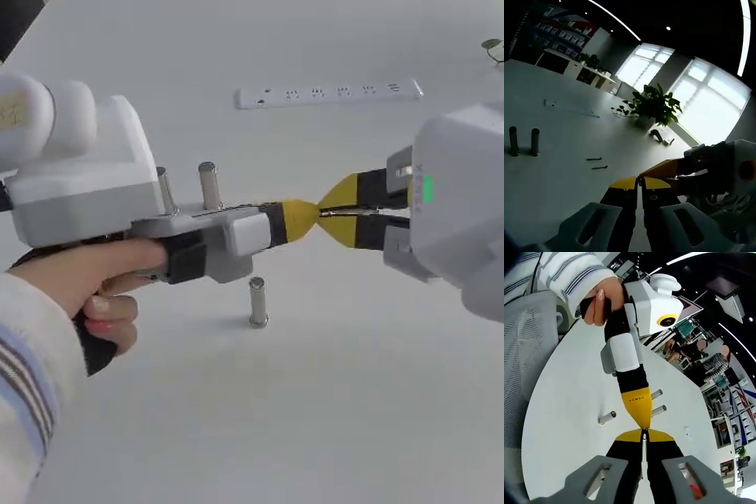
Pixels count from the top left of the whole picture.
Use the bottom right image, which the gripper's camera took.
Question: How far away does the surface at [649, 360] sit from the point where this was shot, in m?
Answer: 0.559 m

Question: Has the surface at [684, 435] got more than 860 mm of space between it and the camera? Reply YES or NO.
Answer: NO

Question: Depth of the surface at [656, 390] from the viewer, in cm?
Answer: 45.2 cm

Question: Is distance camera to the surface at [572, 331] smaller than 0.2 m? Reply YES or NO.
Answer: NO

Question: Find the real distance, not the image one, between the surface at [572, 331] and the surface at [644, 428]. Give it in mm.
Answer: 383 mm

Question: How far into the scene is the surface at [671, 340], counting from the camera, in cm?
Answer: 216.3 cm

